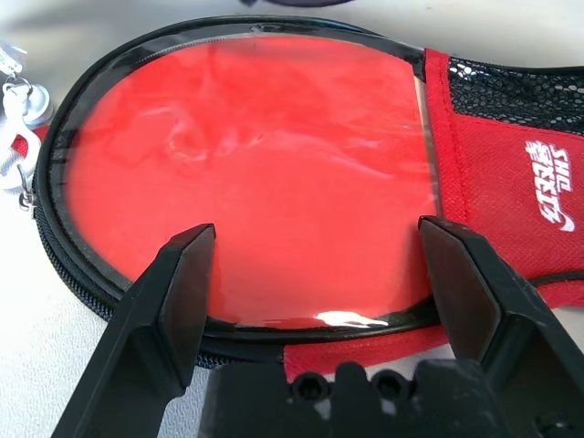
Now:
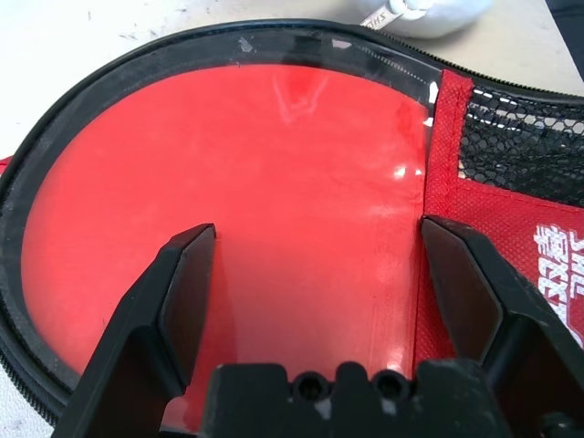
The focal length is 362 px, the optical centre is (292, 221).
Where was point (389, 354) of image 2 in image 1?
hidden
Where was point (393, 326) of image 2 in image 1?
hidden
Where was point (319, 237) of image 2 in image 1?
hidden
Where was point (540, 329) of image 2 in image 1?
on the gripper
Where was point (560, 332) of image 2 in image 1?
on the gripper
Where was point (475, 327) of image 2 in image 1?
on the gripper
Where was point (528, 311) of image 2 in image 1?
on the gripper
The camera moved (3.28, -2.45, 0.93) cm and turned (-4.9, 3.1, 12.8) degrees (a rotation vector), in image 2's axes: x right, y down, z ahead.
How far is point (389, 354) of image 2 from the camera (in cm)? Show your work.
Same point in image 1: hidden, so can't triangulate
Estimated depth ~ 10.8 cm
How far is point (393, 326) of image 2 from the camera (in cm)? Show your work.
Same point in image 1: hidden, so can't triangulate
Estimated depth ~ 11.2 cm
